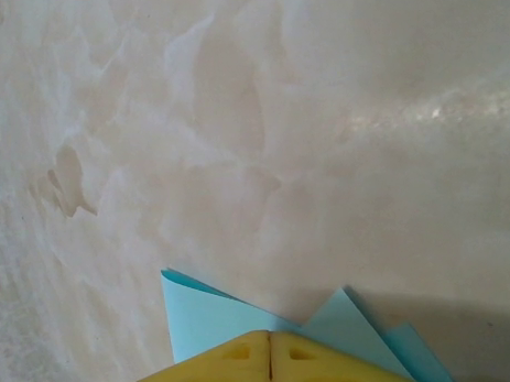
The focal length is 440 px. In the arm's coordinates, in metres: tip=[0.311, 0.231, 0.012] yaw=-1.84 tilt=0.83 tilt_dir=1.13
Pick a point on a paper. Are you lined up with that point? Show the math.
Paper: at (206, 317)
Where the gripper would land, going straight down: (277, 349)
Gap right in the picture ≈ -0.025 m
Gap up in the picture ≈ -0.003 m
Picture right, in the arm's axes = (cos(yaw), sin(yaw)) = (cos(-1.84), sin(-1.84)) = (-0.266, -0.964)
Picture up, in the arm's axes = (-sin(yaw), cos(yaw)) = (0.964, -0.266)
Move = gap right * picture right + gap up * picture up = -0.025 * (-0.266, -0.964) + (-0.003) * (0.964, -0.266) = (0.004, 0.025) m
Target = tip + move = (0.311, 0.231) + (0.004, 0.025) = (0.315, 0.256) m
Distance to move = sqrt(0.004^2 + 0.025^2) = 0.025 m
Lined up (within 0.02 m)? 0.025 >= 0.02, so no
